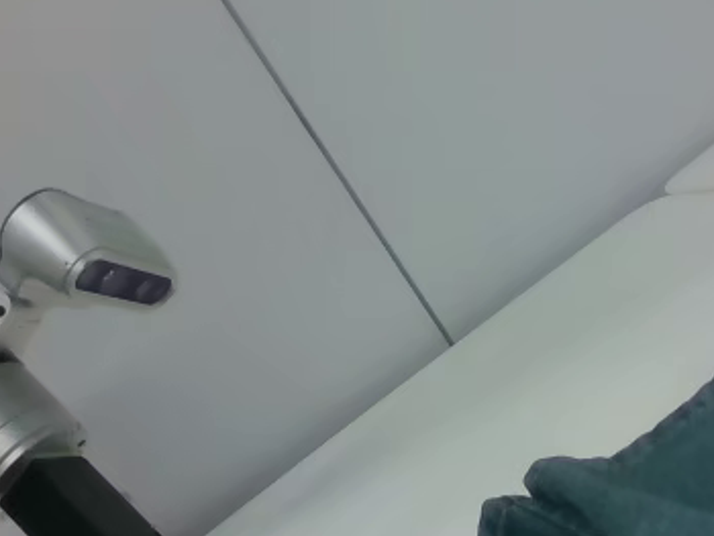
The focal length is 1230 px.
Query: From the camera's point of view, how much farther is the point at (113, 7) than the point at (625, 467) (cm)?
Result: approximately 28.9 cm
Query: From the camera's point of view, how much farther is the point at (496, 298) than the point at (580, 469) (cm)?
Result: approximately 41.7 cm
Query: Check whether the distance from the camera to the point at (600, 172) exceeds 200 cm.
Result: no
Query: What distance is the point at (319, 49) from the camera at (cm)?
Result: approximately 89.6 cm
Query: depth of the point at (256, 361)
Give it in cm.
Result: approximately 89.4 cm
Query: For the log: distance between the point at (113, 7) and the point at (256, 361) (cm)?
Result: approximately 26.6 cm
